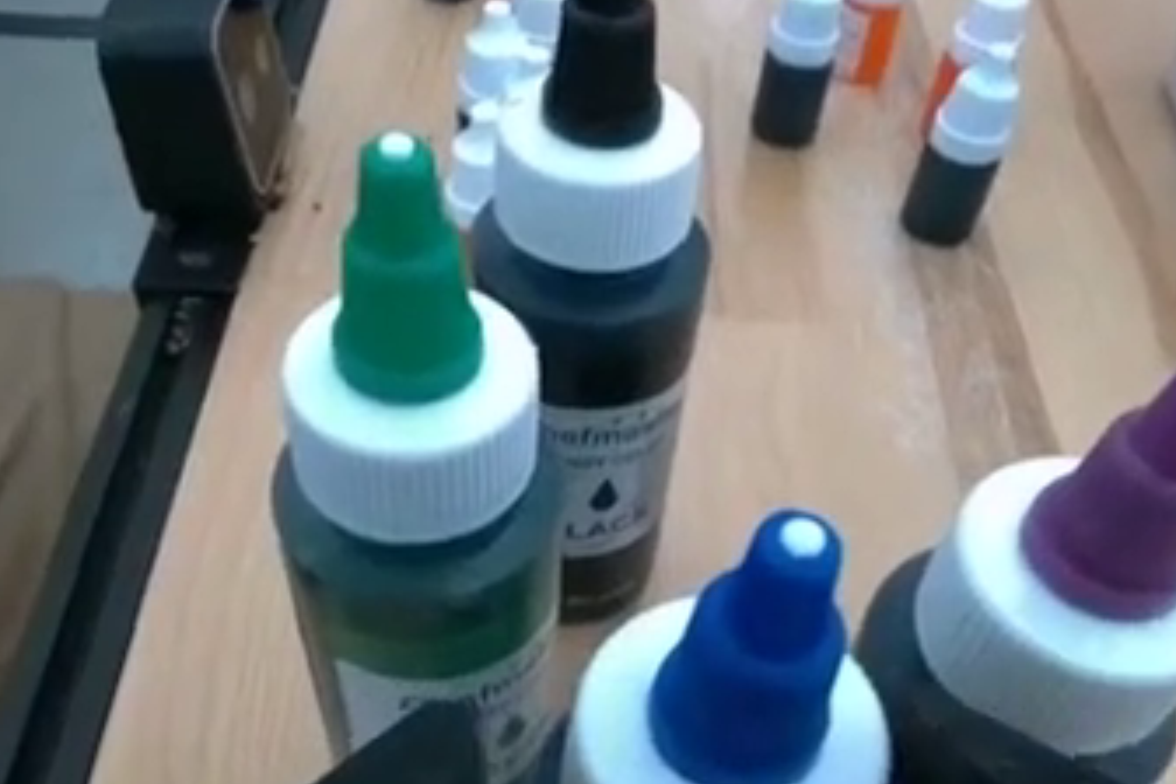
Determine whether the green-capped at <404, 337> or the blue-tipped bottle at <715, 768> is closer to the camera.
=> the blue-tipped bottle
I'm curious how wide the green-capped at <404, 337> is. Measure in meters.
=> 0.011 meters
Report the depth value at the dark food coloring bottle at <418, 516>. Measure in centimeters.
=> 12.0 centimeters
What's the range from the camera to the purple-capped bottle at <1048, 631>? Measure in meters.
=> 0.102 meters
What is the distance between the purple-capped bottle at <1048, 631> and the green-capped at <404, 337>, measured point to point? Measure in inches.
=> 2.6 inches
